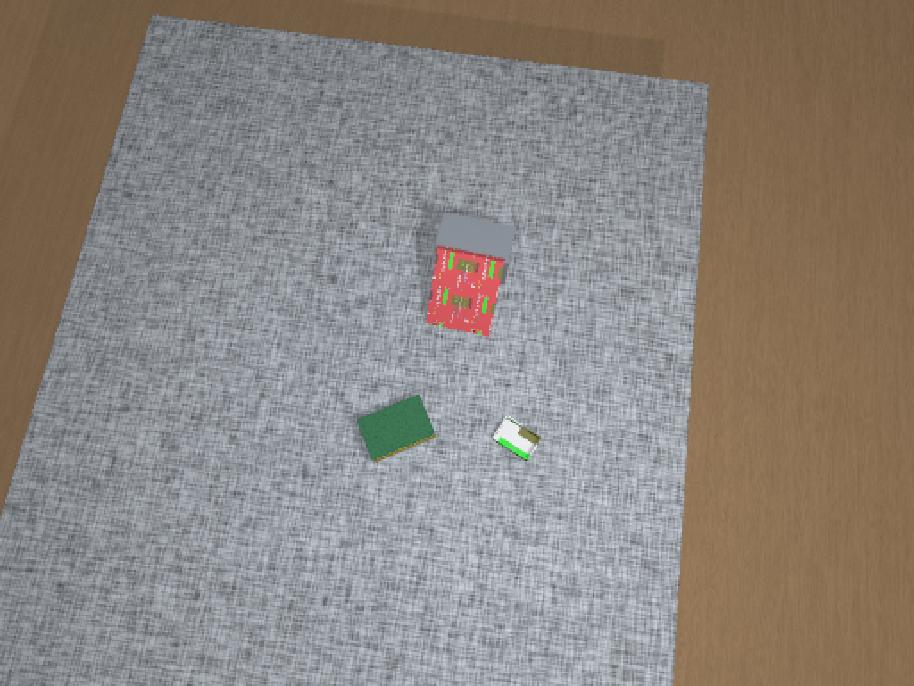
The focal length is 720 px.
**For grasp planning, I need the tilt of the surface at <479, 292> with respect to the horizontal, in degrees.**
Approx. 47 deg

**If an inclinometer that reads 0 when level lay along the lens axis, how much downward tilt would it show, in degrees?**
Approx. 75 deg

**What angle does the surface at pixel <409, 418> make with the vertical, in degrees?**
Approx. 90 deg

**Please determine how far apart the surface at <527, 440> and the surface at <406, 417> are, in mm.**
Approx. 206mm

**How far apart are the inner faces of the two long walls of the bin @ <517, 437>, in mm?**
Approx. 41mm

